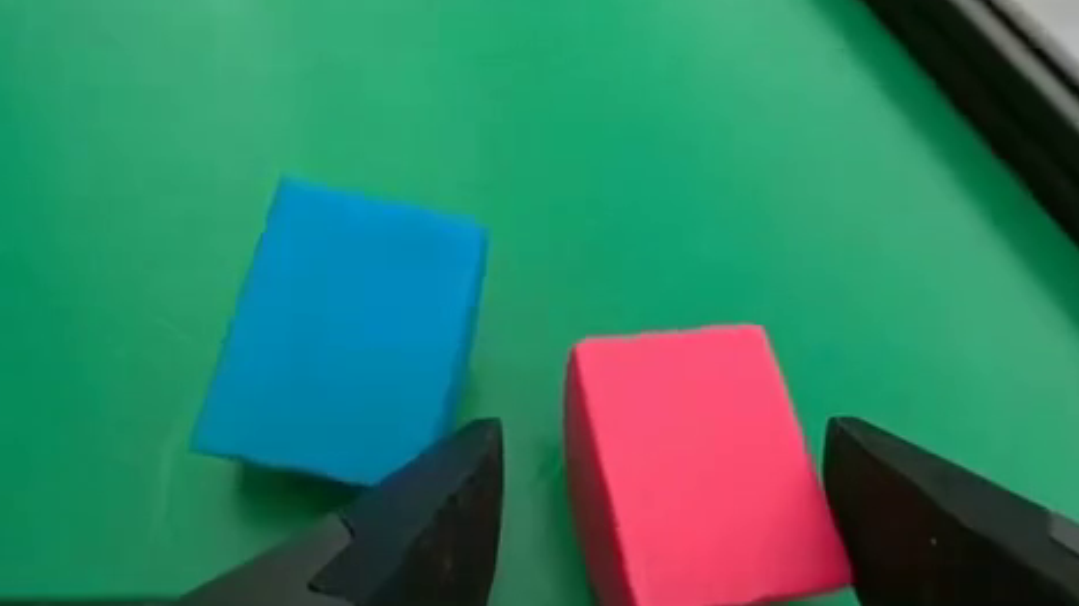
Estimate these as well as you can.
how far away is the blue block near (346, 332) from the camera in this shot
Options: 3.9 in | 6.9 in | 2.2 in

3.9 in

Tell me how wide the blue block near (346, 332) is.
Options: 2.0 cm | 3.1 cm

3.1 cm

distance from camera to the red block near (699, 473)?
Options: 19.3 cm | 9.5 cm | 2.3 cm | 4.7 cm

9.5 cm

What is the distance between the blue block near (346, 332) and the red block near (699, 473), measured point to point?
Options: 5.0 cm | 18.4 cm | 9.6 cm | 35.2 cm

5.0 cm

